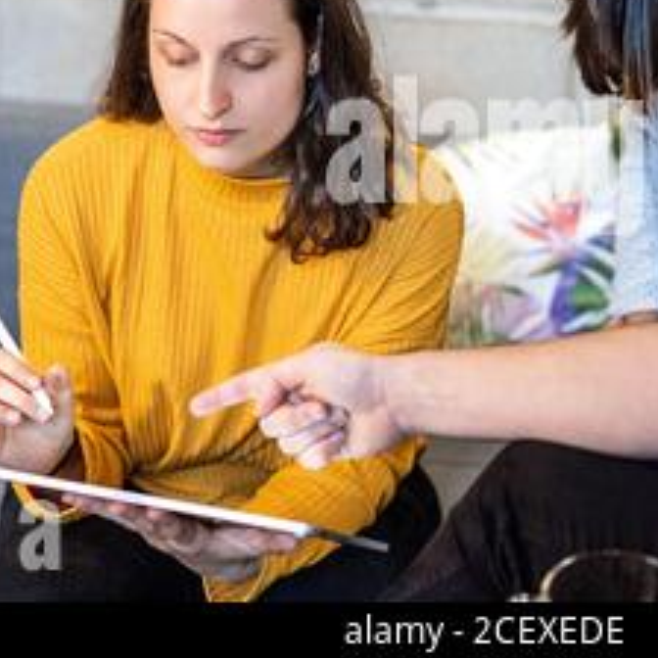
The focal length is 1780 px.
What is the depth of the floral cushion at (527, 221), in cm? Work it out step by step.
Endpoints: (527, 128), (527, 339)
True size ≈ 23.3 cm
Size in the image = 339 − 128 = 211 px
Distance from the camera = focal length × true size / size in the image = 1780 × 23.3 / 211 = 196.6 cm
